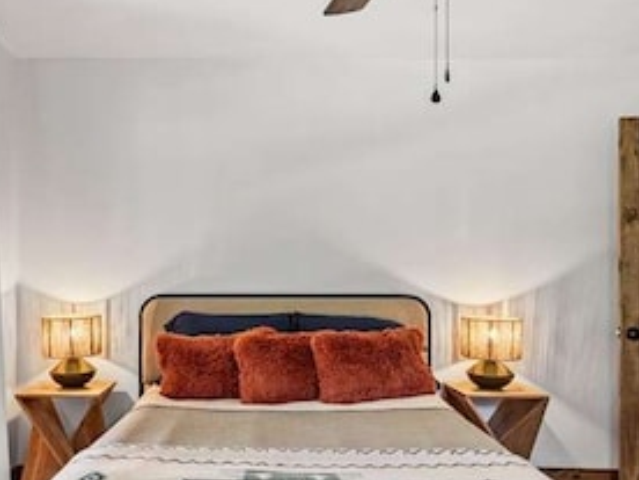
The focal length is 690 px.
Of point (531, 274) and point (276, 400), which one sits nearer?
point (276, 400)

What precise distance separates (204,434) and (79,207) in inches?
80.4

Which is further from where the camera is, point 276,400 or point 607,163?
point 607,163

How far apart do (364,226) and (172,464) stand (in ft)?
7.71

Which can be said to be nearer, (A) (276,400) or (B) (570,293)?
(A) (276,400)

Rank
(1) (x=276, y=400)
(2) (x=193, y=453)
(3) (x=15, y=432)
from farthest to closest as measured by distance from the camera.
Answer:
(3) (x=15, y=432), (1) (x=276, y=400), (2) (x=193, y=453)

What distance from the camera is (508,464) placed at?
218 cm

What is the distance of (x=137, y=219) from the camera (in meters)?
4.04

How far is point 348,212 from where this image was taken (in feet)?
13.6

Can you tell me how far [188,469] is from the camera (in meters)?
2.01

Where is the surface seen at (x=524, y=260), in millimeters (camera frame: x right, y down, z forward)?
(1190, 138, 4200)

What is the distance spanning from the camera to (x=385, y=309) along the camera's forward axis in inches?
158

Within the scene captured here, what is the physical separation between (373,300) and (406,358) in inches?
27.9

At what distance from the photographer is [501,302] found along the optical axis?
417cm

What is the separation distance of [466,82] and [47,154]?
2.54 m

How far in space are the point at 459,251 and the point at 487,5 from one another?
54.4 inches

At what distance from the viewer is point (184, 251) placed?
4044mm

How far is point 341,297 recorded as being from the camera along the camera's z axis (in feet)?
13.2

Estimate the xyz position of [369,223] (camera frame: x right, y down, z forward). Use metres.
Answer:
(0.28, -0.08, 4.16)

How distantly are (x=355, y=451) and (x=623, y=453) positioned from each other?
7.55 feet

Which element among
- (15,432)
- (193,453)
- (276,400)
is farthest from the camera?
(15,432)

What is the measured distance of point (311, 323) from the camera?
12.7ft

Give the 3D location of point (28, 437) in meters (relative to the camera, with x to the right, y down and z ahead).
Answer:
(-1.75, 1.18, 3.87)
